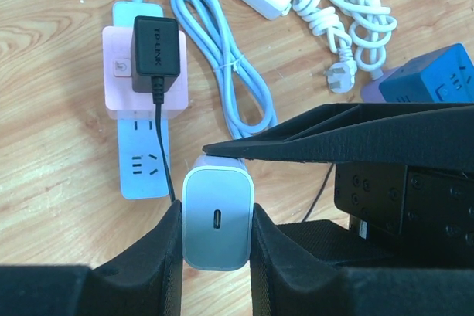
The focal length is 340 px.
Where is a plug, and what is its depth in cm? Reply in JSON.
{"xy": [155, 39], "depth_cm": 19.2}
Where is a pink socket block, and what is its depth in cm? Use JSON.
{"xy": [130, 105], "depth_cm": 23.5}
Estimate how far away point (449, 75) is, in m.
0.31
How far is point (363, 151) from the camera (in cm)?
12.7
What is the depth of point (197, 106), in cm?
33.7
